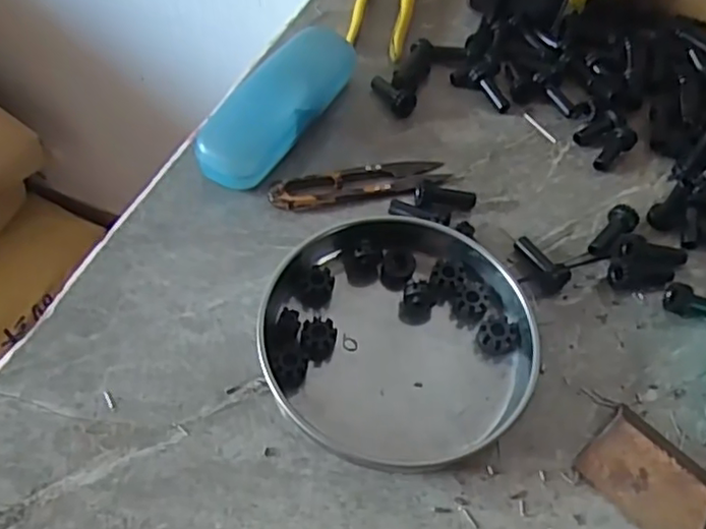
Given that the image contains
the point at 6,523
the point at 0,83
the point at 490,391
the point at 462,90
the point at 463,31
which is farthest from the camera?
the point at 0,83

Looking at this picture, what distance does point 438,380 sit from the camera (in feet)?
1.125

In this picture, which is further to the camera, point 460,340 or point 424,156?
point 424,156

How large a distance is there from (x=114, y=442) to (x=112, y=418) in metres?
0.012

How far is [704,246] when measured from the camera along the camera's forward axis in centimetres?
41.4

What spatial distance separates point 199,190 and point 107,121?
0.819m

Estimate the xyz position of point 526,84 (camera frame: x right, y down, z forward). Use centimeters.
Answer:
(13.0, -13.5, 48.4)

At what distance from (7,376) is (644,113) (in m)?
0.454

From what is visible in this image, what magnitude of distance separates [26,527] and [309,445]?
0.129 meters

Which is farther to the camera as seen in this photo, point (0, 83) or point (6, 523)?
point (0, 83)

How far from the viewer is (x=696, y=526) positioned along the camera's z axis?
0.958ft

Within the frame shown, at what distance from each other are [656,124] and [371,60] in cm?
21.9

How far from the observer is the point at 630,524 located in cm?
30.6

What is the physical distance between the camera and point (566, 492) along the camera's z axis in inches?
12.35

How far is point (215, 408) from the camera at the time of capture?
1.061 ft

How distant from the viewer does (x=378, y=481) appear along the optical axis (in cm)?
30.8

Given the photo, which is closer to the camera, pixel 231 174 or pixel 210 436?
pixel 210 436

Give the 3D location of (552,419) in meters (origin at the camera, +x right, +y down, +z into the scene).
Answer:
(0.104, 0.080, 0.335)

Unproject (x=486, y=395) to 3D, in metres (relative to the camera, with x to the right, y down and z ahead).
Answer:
(0.070, 0.068, 0.338)

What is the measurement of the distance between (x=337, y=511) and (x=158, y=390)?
0.353 ft

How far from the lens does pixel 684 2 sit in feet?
1.793

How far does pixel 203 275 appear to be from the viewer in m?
0.369

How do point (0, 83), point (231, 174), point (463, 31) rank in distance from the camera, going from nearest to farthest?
1. point (231, 174)
2. point (463, 31)
3. point (0, 83)
